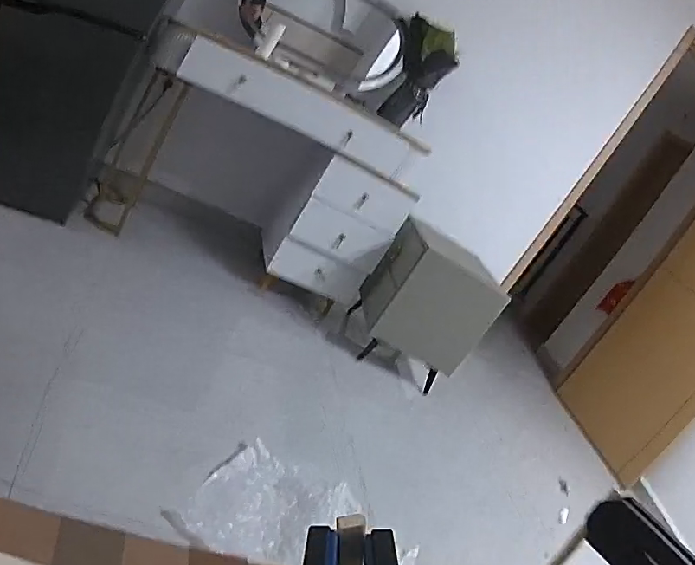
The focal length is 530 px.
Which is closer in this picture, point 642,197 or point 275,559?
point 275,559

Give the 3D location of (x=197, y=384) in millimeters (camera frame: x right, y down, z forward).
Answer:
(-366, 239, 1253)

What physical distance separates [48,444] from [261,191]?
1.520m

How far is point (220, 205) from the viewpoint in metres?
2.184

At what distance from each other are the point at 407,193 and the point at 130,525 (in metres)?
1.371

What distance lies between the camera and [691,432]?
228.0 centimetres

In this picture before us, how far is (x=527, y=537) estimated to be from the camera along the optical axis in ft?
4.781

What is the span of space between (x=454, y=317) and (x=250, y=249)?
87.7cm

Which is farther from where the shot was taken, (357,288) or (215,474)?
(357,288)

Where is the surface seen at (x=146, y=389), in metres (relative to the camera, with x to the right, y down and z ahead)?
(-0.453, 0.225, 1.128)

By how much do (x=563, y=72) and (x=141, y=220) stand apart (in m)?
1.831

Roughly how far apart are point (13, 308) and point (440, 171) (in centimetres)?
169.1

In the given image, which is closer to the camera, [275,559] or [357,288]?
[275,559]

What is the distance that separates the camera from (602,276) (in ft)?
10.744

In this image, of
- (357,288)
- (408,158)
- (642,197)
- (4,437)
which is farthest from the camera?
(642,197)

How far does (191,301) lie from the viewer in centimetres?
157.7

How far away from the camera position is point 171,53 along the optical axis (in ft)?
4.669

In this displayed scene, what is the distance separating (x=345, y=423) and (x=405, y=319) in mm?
466

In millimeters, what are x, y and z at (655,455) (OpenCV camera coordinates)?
(1568, 784, 2275)

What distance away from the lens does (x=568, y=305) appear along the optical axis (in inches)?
152.06

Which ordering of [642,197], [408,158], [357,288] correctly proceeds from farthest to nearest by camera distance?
[642,197] → [357,288] → [408,158]

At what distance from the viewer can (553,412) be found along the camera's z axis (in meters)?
2.690

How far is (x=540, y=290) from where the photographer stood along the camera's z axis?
14.029 feet
